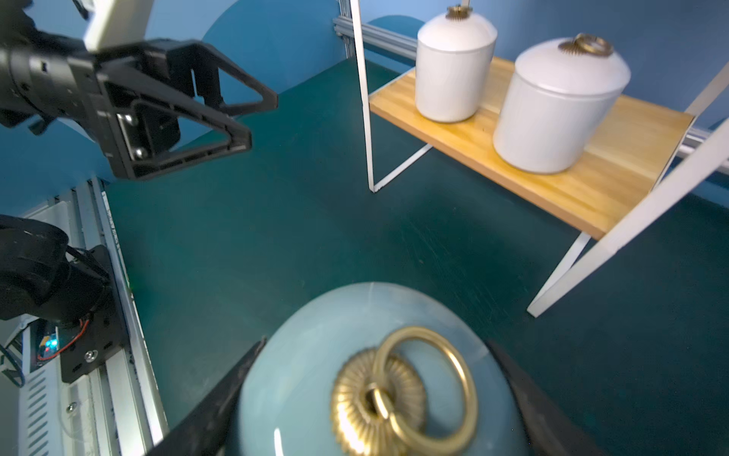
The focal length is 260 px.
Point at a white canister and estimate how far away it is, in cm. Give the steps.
Position in the image: (570, 78)
Edges: (513, 73), (596, 127)
Size in the image = √((596 − 513)² + (127 − 73)²) = 99 px
Physical size ≈ 7.6 cm
Depth = focal length × physical size / size in the image = 260 × 7.6 / 99 = 20.0 cm
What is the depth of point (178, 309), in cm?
37.1
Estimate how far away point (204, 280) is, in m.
0.39
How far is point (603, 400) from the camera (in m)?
0.27
